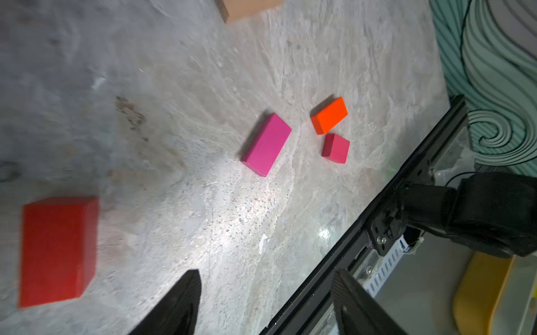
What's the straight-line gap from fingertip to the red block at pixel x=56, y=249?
13.3 centimetres.
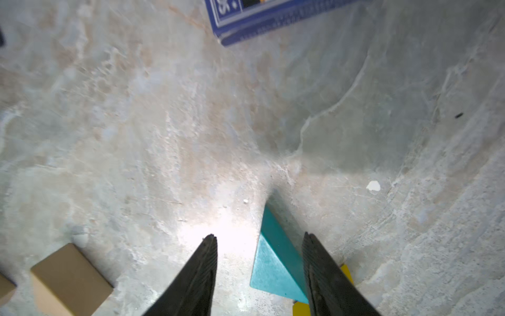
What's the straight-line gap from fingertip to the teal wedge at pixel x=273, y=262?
3.0 centimetres.
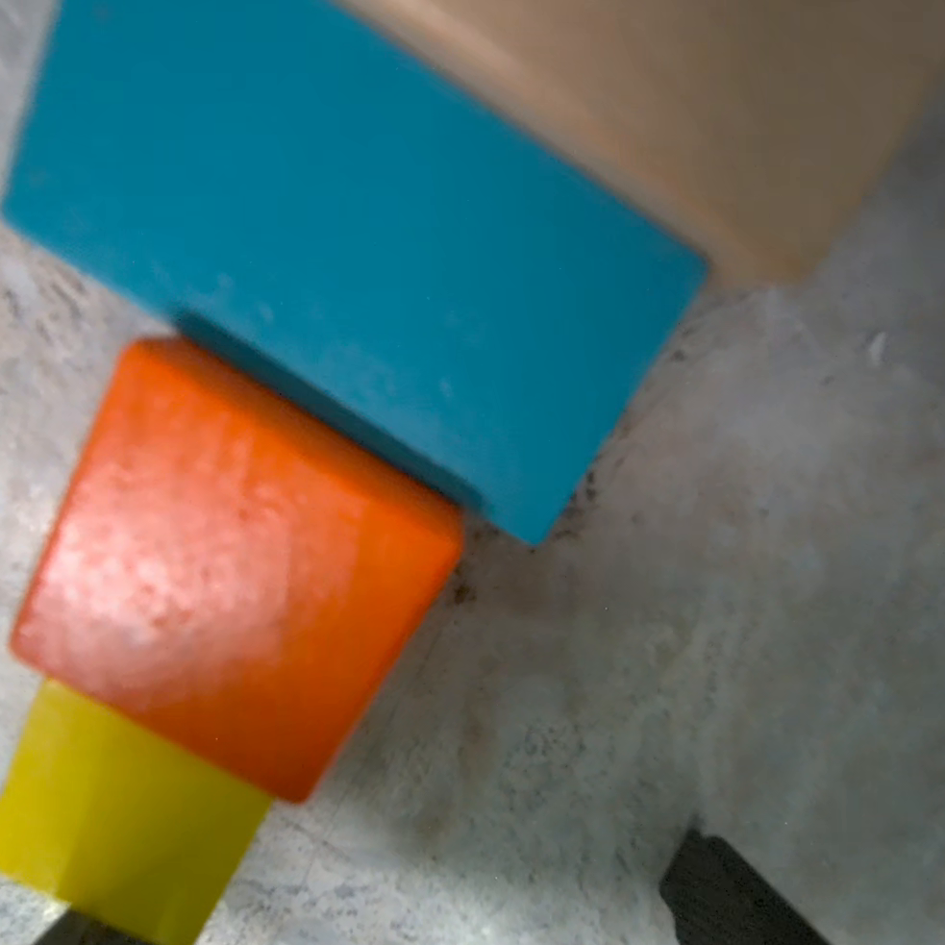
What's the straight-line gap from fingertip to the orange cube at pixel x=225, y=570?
6.5 centimetres.
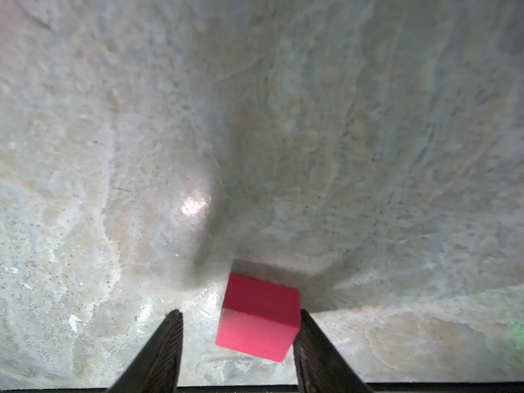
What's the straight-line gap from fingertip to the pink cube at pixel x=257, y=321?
1.3 centimetres.
